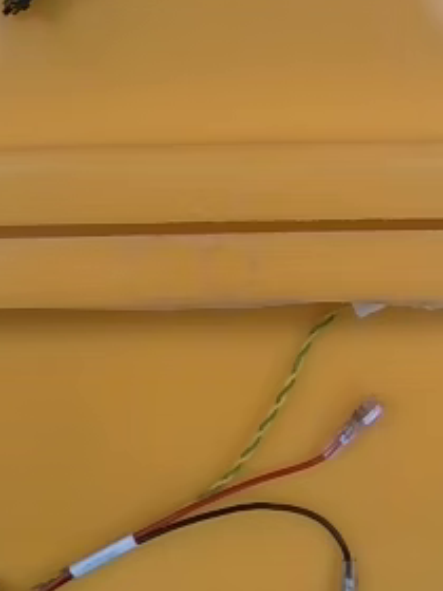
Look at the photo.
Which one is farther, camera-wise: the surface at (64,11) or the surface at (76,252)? The surface at (64,11).
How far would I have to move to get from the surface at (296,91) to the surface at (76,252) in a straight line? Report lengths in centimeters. About 9.1 cm.
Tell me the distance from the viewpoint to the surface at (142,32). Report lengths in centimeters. About 23.5 cm.
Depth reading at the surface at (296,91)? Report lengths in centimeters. About 23.8 cm.
